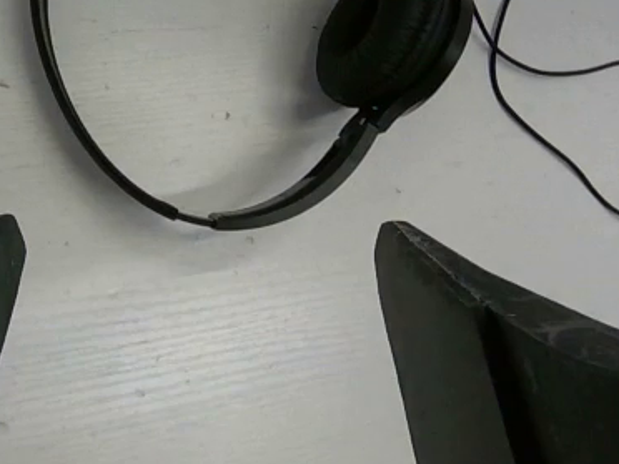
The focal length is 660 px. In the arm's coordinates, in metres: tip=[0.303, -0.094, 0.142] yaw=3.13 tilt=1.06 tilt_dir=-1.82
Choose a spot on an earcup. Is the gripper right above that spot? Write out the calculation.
Earcup: pixel (385, 34)
Spot straight below the gripper: (90, 237)
Error right in the picture: about 0.103 m
Error up in the picture: about 0.080 m
Picture right, in the arm's axes = (cos(yaw), sin(yaw)) = (cos(3.13), sin(3.13)) = (-1.000, 0.012)
Picture up, in the arm's axes = (-sin(yaw), cos(yaw)) = (-0.012, -1.000)
Move = error right * picture right + error up * picture up = 0.103 * (-1.000, 0.012) + 0.080 * (-0.012, -1.000) = (-0.104, -0.079) m
Target = tip + move = (0.303, -0.094) + (-0.104, -0.079) = (0.199, -0.173) m
Length of the move = sqrt((-0.104)^2 + (-0.079)^2) = 0.131 m
Lined up (within 0.02 m)? 0.131 >= 0.02, so no
